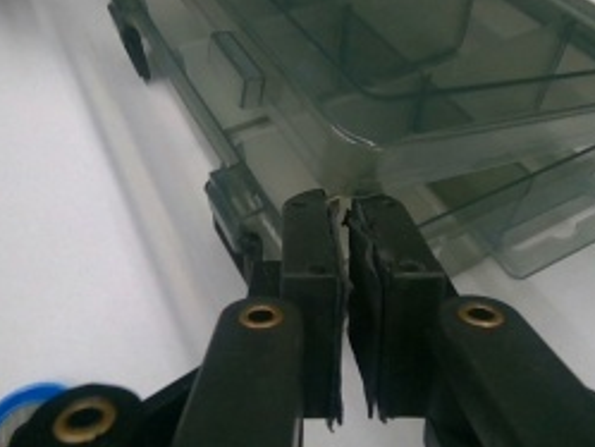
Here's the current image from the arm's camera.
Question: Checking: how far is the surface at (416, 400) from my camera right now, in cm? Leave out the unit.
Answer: 7.8

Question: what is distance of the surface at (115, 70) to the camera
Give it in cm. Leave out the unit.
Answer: 23.1

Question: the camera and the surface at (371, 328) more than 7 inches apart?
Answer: Nope

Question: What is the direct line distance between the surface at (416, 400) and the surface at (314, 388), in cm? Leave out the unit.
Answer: 1.6

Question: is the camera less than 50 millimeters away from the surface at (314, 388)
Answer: Nope

